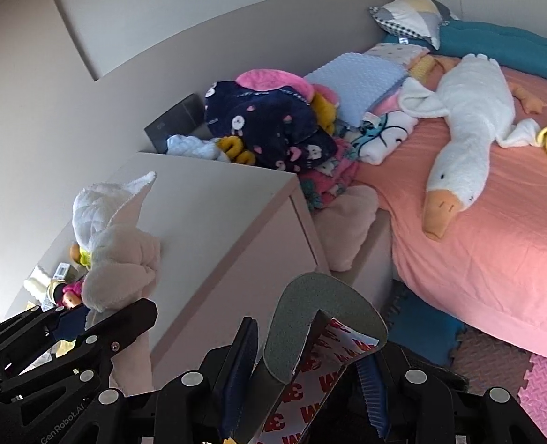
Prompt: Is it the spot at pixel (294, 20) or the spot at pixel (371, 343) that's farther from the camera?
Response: The spot at pixel (294, 20).

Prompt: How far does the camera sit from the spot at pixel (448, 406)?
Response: 53 millimeters.

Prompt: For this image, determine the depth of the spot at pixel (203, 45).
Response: 685 millimeters.

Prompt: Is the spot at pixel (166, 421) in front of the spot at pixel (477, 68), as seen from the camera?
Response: Yes.

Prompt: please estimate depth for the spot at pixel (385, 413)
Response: 61 millimeters.

